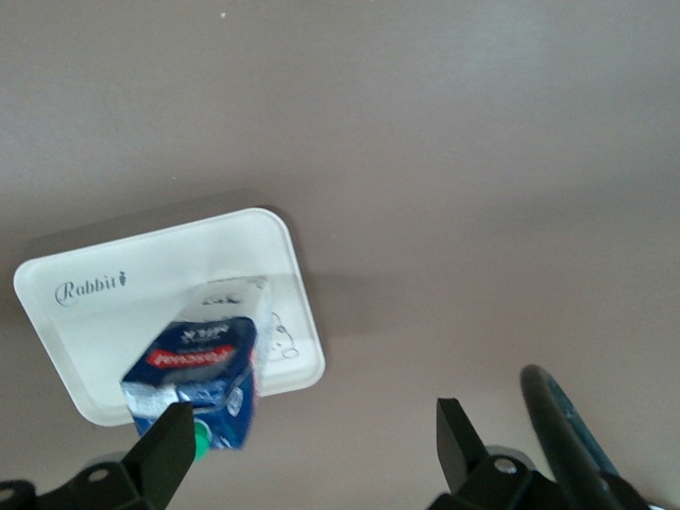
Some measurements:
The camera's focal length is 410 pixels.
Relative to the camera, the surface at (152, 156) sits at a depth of 40 centimetres.
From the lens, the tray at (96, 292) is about 44 centimetres away.
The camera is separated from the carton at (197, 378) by 28 centimetres.
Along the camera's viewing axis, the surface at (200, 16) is 37 centimetres out.
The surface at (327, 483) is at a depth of 54 centimetres.
